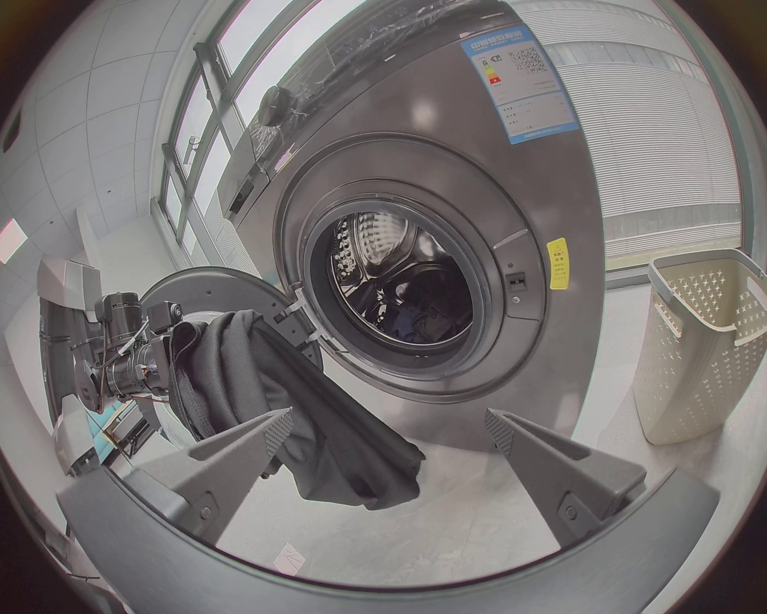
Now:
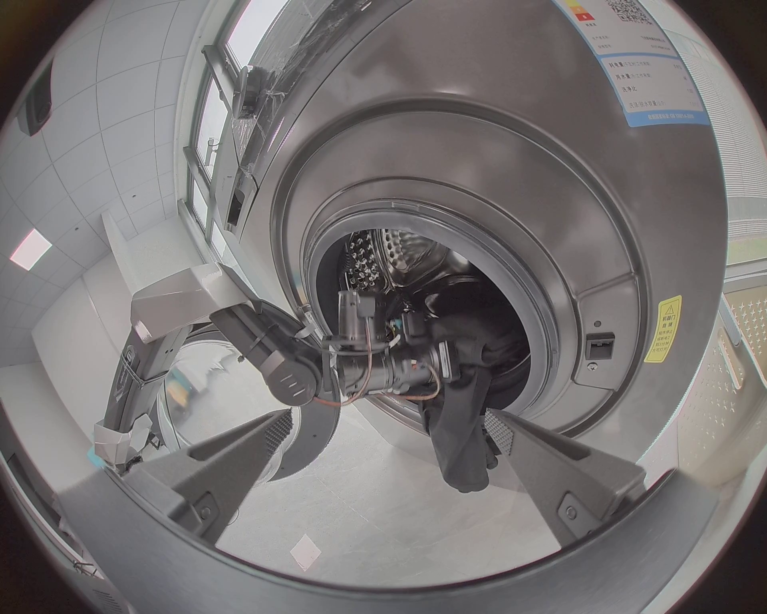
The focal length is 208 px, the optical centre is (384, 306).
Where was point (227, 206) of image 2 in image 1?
[233, 196]
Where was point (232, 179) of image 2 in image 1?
[241, 173]
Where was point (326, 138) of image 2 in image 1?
[334, 150]
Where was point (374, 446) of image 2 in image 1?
hidden
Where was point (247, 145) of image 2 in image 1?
[268, 147]
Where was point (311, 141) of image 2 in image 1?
[322, 151]
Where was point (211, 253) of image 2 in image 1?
[181, 253]
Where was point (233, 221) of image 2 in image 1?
[235, 209]
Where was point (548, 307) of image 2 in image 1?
[476, 258]
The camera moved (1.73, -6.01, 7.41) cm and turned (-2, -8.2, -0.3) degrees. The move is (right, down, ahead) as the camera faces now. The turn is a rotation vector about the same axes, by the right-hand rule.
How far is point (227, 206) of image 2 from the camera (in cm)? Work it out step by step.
Same point in image 1: (233, 196)
Lens distortion: too large to triangulate
Depth ~ 27.3 cm
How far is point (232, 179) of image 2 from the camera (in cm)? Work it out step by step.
Same point in image 1: (241, 173)
Lens distortion: too large to triangulate
Depth ~ 22.4 cm
